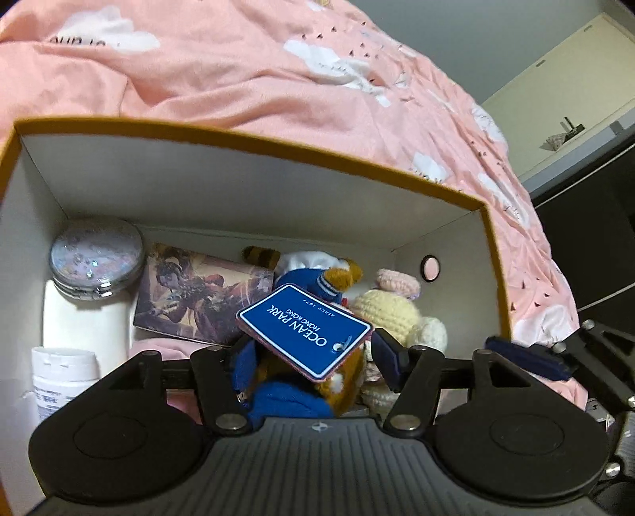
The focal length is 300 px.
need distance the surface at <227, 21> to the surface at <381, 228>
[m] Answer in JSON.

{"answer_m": 0.333}

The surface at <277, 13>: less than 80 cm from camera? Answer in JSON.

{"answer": true}

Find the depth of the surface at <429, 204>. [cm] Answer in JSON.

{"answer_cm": 18.9}

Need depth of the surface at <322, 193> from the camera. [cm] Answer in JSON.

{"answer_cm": 17.1}

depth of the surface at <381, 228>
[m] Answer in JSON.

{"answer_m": 0.228}

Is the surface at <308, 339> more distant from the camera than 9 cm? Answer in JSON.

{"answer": true}

